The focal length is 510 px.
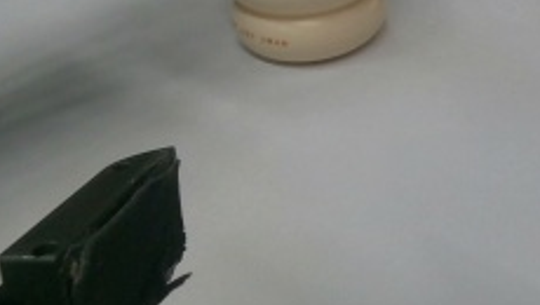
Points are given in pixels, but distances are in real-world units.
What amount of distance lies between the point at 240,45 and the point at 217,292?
0.191m

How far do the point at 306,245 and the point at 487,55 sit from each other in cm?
17.1

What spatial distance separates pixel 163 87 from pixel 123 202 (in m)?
0.256

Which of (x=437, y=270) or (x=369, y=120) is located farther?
(x=369, y=120)

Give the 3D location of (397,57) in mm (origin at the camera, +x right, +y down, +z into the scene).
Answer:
(79, -59, 307)

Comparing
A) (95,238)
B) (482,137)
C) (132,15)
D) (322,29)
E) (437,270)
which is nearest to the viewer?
(95,238)

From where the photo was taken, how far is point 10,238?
25.0 centimetres

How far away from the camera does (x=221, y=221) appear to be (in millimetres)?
234

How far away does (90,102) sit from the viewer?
0.327m

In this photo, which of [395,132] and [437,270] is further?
[395,132]

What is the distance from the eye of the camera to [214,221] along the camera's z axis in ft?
0.771

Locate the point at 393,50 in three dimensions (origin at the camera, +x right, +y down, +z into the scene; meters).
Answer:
(0.078, -0.064, 0.314)

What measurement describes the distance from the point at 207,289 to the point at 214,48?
19.1cm

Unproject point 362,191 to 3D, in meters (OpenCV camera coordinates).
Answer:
(0.043, 0.018, 0.232)

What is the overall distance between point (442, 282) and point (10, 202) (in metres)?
0.212

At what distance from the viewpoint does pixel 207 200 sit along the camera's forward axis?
246 millimetres

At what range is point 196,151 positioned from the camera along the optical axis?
275 mm

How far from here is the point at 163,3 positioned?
16.55 inches

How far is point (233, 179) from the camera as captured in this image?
0.831 ft

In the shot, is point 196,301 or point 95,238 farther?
point 196,301

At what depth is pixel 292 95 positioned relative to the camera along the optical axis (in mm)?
297

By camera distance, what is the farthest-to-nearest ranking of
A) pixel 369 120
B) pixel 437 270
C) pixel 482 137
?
pixel 369 120, pixel 482 137, pixel 437 270

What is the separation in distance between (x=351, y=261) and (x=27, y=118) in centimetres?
22.4
